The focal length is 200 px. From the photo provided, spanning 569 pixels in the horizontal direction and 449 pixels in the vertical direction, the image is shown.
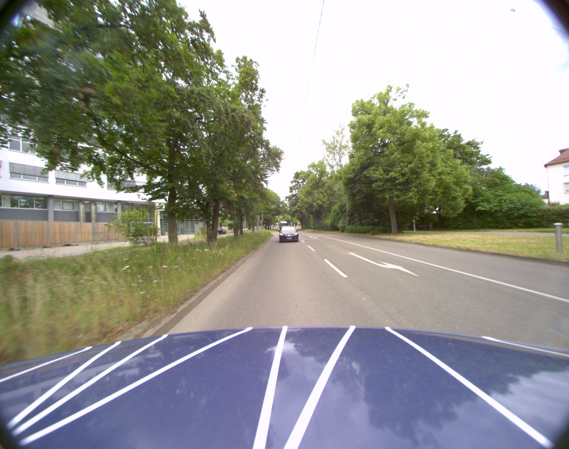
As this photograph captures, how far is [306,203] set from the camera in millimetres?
36982

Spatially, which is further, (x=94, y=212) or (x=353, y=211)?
(x=94, y=212)

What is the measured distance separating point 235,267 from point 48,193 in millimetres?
36236

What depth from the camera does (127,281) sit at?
14.6ft

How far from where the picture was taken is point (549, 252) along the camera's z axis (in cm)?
849

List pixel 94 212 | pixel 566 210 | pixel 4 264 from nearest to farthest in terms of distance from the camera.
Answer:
pixel 4 264 → pixel 566 210 → pixel 94 212

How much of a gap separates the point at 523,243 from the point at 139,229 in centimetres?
2447

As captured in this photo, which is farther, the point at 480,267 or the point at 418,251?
the point at 418,251

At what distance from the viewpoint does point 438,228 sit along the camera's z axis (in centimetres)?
2892

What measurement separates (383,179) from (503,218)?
15.4 m

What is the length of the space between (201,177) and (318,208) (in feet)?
99.3

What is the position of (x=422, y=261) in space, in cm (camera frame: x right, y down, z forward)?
(578, 148, 847)

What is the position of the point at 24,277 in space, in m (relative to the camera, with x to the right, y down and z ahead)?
(-5.21, 1.01, 3.99)

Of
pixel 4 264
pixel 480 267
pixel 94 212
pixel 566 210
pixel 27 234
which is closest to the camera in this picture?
pixel 4 264

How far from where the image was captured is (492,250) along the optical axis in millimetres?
9312

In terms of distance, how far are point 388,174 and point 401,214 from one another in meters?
6.16

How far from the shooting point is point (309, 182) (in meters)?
38.1

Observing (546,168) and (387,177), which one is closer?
(387,177)

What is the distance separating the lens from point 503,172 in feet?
70.5

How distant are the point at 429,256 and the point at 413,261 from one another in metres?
1.70

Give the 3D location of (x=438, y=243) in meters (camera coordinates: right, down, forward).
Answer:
(9.75, 1.08, 12.70)

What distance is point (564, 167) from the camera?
1236 inches

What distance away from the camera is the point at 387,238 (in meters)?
17.7
